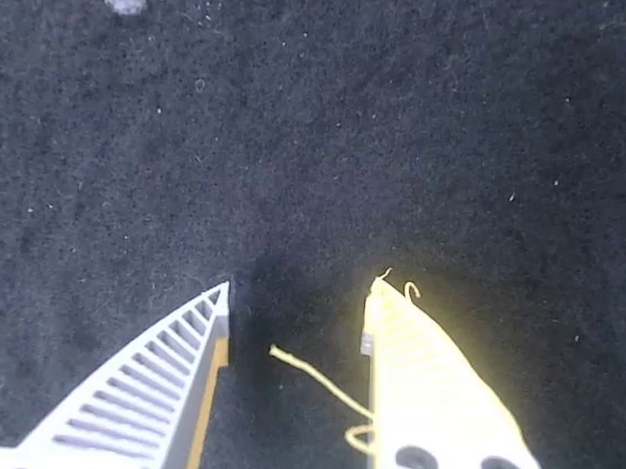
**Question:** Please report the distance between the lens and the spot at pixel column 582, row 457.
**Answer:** About 144 millimeters.

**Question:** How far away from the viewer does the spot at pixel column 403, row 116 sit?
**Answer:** About 145 millimeters.

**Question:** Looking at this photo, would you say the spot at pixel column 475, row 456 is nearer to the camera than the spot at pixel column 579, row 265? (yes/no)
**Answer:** Yes.

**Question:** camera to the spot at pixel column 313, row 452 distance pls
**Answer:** About 141 millimeters.

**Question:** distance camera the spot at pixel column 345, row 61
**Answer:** About 144 millimeters.

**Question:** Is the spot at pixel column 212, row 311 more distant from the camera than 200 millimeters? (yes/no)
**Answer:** No.

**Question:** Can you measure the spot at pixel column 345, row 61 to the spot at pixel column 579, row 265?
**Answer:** About 86 millimeters.

